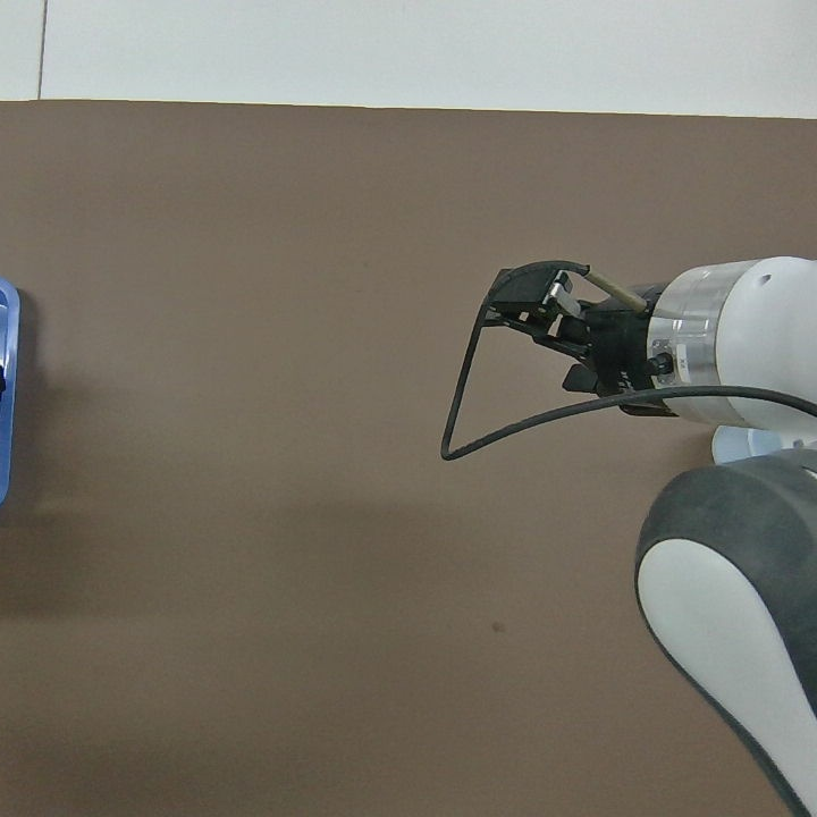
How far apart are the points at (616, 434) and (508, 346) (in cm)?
15.8
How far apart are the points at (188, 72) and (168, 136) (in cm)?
8.5
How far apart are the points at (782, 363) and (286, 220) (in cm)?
66.5
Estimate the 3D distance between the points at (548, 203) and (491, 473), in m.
0.330
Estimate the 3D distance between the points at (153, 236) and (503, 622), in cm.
59.2
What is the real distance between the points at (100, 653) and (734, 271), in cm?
73.2
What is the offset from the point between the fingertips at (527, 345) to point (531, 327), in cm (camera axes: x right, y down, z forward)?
-1.3, -0.6, -7.4
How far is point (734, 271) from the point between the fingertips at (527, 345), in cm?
21.4
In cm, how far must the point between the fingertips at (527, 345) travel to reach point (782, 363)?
25.5
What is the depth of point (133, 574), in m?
0.853
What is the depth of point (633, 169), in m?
0.930
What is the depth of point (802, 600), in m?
0.283
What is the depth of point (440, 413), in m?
0.885
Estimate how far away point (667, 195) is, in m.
0.925
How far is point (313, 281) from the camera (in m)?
0.900
